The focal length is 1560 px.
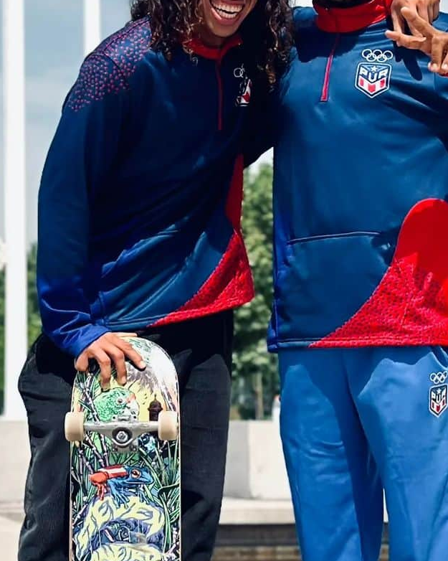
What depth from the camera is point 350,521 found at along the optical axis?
4.20 m

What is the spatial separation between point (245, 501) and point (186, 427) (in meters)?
11.4

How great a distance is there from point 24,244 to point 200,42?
39.8ft

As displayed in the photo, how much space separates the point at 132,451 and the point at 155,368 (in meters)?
0.22

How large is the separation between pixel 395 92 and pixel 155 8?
670mm

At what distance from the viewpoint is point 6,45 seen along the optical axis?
16175 millimetres

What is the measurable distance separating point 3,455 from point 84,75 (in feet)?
38.4

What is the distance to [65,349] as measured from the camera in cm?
401

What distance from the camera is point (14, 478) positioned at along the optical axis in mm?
15465

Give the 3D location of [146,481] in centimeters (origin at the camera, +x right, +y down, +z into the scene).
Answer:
(-19, 50, 389)

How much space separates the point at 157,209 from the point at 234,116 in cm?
33

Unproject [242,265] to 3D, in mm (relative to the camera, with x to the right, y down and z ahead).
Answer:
(51, -40, 4290)

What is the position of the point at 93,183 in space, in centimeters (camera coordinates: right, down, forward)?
(-34, -25, 405)

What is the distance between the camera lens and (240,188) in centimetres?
431

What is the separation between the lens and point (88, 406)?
3.90 meters

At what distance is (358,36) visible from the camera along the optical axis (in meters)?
4.21

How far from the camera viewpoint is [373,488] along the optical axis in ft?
14.0

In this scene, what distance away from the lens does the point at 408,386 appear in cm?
408
